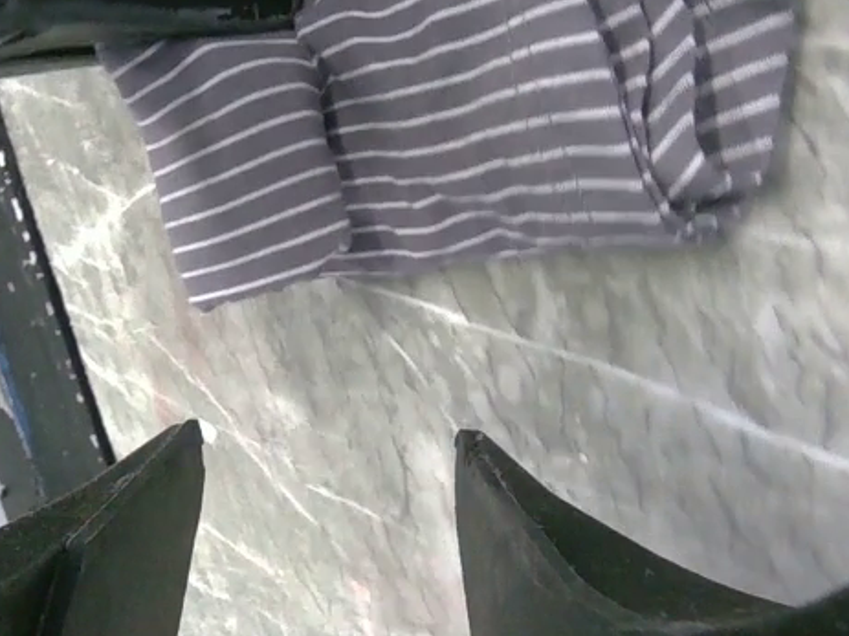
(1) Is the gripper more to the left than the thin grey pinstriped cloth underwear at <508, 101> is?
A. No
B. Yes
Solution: B
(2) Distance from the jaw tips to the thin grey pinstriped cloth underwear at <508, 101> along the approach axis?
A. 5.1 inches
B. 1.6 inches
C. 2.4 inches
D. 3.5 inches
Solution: C
